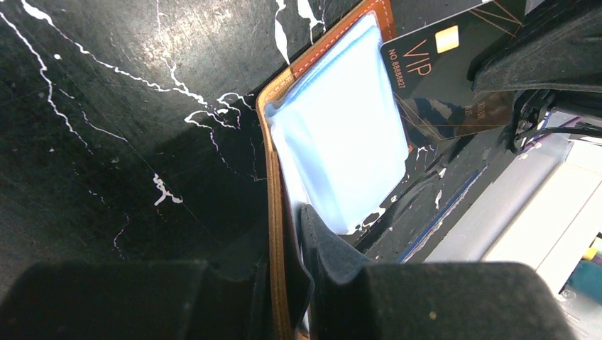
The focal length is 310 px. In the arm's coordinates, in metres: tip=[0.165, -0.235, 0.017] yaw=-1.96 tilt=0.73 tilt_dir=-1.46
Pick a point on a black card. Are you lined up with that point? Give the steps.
Black card: pixel (433, 58)
Where the gripper would land if lowered straight down: (284, 204)
Error right in the image ~ 0.066 m
Error up in the image ~ 0.066 m
Image right, in the arm's axes = (cos(yaw), sin(yaw)) = (cos(-1.96), sin(-1.96)) = (-0.379, -0.925)
Image up, in the arm's axes = (-sin(yaw), cos(yaw)) = (0.925, -0.379)
Move = error right * image right + error up * image up = 0.066 * (-0.379, -0.925) + 0.066 * (0.925, -0.379) = (0.036, -0.086) m
Goal = tip + move = (0.165, -0.235) + (0.036, -0.086) = (0.201, -0.321) m
Length of the move = sqrt(0.036**2 + (-0.086)**2) = 0.093 m
Lined up (within 0.02 m)? 0.093 >= 0.02, so no
